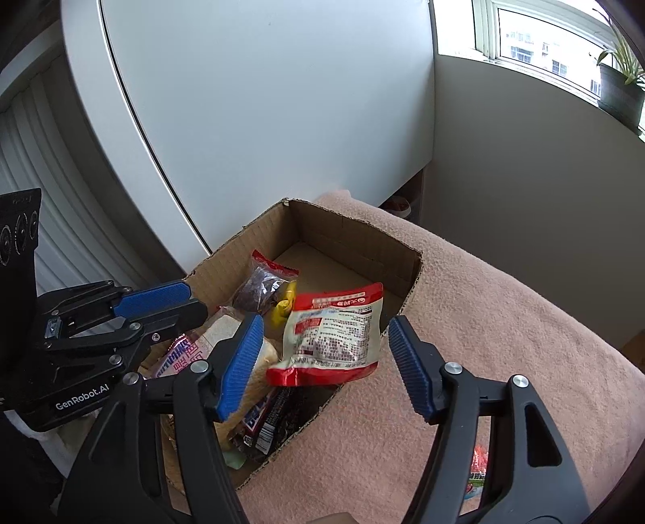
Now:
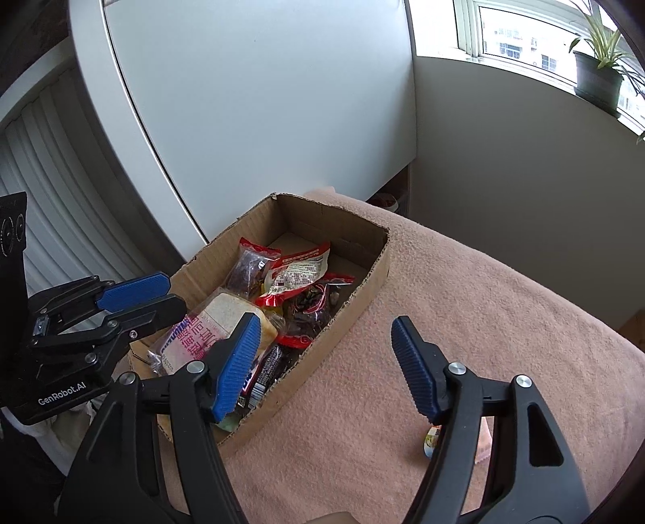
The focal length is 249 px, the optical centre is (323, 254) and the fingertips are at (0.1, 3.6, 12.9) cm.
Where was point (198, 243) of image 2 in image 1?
[200, 254]
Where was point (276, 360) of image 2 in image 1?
[287, 398]
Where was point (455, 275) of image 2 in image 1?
[483, 301]
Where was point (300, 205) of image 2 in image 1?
[316, 213]
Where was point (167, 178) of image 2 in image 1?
[164, 180]
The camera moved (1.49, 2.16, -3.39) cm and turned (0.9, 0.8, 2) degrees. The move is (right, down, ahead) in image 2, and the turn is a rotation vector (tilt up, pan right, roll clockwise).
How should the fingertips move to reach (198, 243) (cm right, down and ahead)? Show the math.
In image 1: (200, 254)
Lens distortion: too large to triangulate
Depth by eye ~ 29.7 cm
Right of the camera ~ -16.4 cm
Down from the camera ~ -1.4 cm
From the fingertips = (right, down, depth) - fingertips = (-16.4, -1.4, 29.7) - (0.1, 3.6, 12.9) = (-16.5, -5.0, 16.8) cm
Would closing now pinch that exact spot? no
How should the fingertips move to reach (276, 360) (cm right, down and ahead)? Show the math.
In image 1: (287, 398)
Lens distortion: too large to triangulate
Depth by eye ~ 19.6 cm
Right of the camera ~ -4.0 cm
Down from the camera ~ 9.1 cm
From the fingertips = (right, down, depth) - fingertips = (-4.0, 9.1, 19.6) - (0.1, 3.6, 12.9) = (-4.1, 5.5, 6.7) cm
Would closing now pinch that exact spot? no
